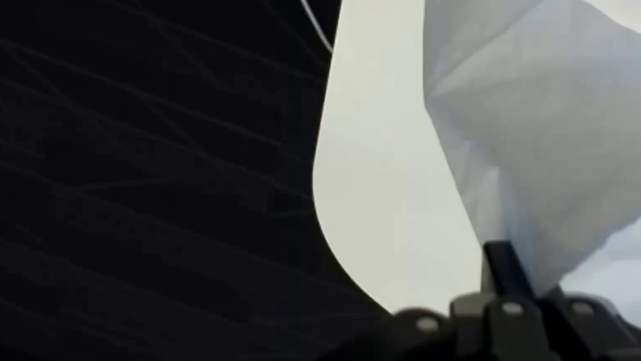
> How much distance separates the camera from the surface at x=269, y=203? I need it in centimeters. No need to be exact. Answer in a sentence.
The surface at x=269, y=203 has a depth from the camera of 146 cm.
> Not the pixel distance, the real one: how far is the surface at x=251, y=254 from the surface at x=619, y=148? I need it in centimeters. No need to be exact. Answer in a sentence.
The vector from the surface at x=251, y=254 to the surface at x=619, y=148 has a length of 145 cm.
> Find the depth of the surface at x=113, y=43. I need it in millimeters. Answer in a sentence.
Measured from the camera, the surface at x=113, y=43 is 1339 mm away.
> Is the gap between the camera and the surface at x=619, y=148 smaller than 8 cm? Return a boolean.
false
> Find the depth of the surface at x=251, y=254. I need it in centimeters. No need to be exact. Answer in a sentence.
The distance between the lens and the surface at x=251, y=254 is 157 cm.
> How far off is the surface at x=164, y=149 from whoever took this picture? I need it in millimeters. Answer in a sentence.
In camera coordinates, the surface at x=164, y=149 has a depth of 1458 mm.
